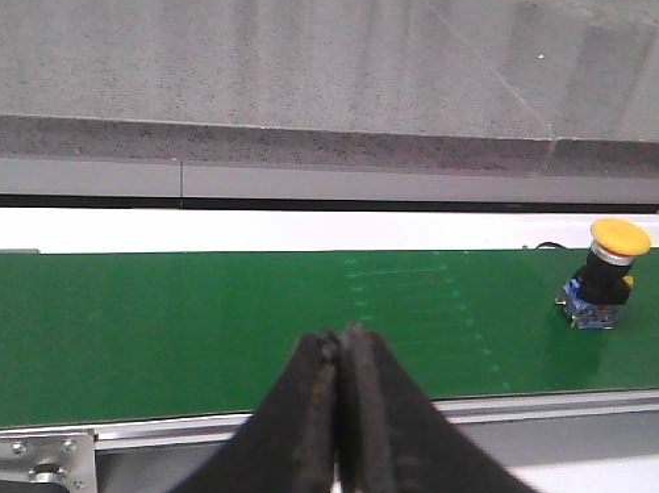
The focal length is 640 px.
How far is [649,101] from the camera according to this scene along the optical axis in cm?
77.5

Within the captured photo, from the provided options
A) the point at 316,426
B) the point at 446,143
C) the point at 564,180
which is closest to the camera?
the point at 316,426

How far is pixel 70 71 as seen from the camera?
2.120 feet

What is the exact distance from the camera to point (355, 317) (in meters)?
0.439

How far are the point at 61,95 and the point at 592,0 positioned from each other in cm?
101.9

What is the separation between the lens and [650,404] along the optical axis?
0.424 meters

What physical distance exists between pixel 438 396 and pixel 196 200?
357 mm

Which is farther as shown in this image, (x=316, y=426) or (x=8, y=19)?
(x=8, y=19)

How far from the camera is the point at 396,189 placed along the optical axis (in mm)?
677

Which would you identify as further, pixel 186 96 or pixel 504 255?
pixel 186 96

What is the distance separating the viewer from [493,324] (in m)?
0.447

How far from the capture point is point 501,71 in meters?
0.809

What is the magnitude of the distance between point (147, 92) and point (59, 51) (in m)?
0.133

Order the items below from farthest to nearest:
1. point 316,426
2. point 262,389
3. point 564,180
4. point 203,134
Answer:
point 564,180
point 203,134
point 262,389
point 316,426

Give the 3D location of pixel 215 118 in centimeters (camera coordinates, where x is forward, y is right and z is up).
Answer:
(60.4, -10.7, 12.0)

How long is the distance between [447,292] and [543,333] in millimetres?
71

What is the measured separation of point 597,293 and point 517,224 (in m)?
0.255

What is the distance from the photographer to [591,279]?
444mm

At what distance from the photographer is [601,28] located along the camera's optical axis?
1.049 m

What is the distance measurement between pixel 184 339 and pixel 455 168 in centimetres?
36.5

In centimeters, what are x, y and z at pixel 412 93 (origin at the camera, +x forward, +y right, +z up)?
(71.6, 9.3, 17.1)

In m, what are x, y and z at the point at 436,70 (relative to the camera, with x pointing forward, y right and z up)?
(0.786, 0.131, 0.216)

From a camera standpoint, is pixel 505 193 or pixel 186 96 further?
pixel 505 193
